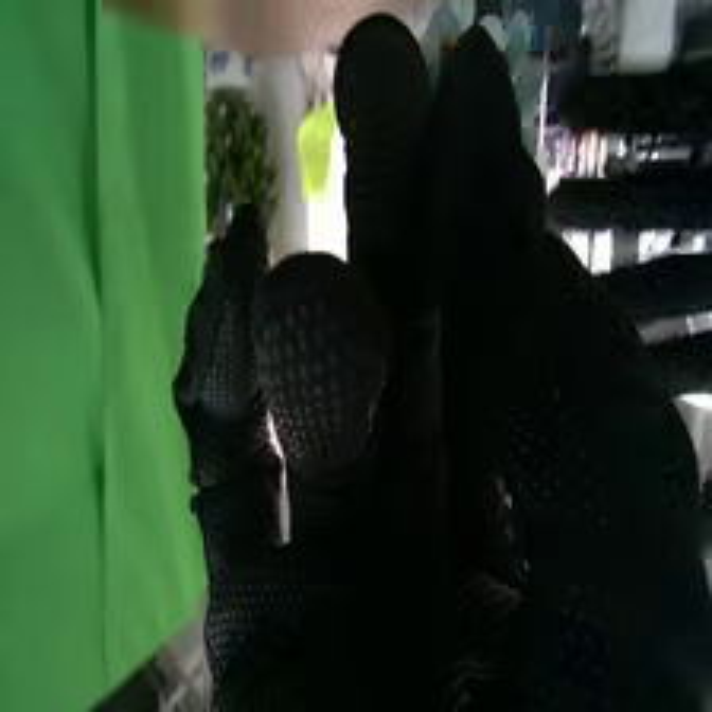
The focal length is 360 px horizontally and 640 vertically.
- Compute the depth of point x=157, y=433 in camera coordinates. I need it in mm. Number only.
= 1241
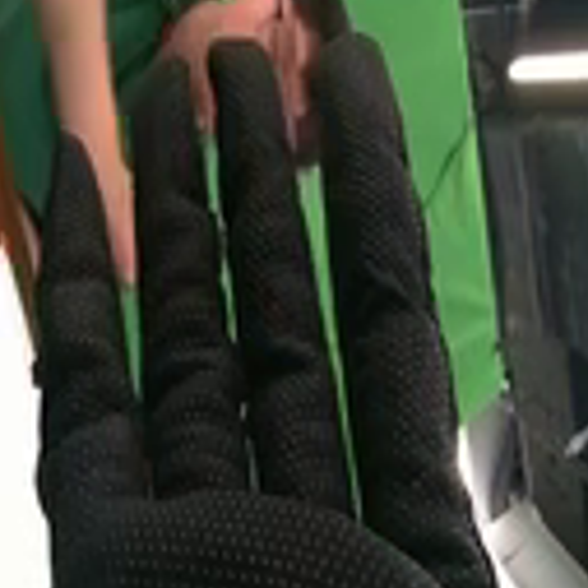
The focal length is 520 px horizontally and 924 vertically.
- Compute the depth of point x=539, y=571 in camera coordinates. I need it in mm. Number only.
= 3235
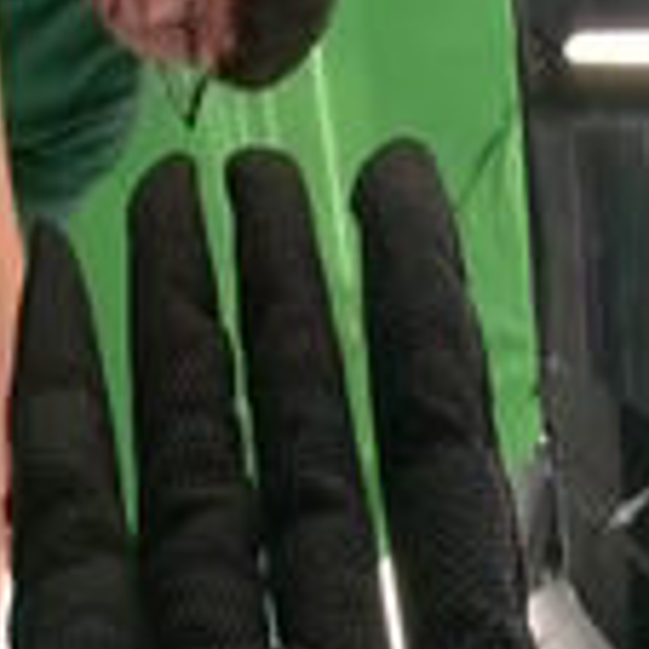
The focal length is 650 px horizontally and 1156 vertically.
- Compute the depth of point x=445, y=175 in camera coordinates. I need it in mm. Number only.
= 1368
